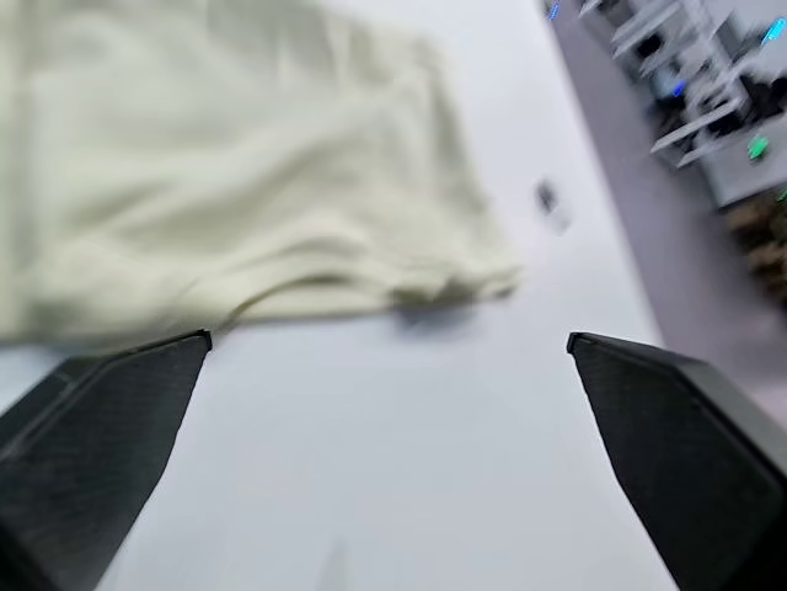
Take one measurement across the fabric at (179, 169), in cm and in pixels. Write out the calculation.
Physical size ≈ 28.2 cm
Endpoints: (19, 169), (470, 169)
Size in the image = 470 - 19 = 451 px
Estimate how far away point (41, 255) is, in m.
0.133
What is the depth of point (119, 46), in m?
0.180
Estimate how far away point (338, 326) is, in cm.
20.1
